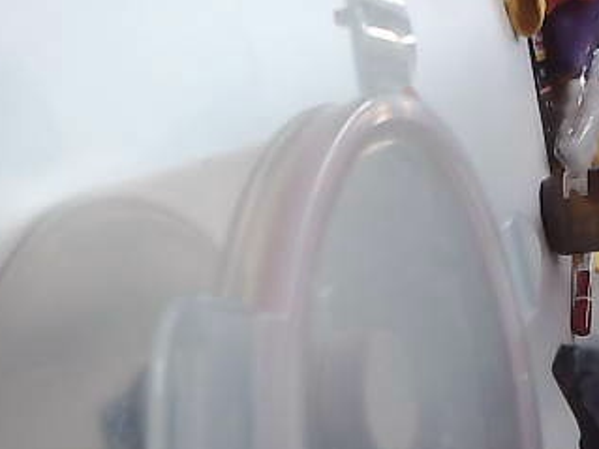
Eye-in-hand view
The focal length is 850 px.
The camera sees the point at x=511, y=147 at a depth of 670 mm.
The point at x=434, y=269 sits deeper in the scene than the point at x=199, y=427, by 117 mm.
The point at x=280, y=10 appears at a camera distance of 340 mm.
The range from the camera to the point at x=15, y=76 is 202 mm.
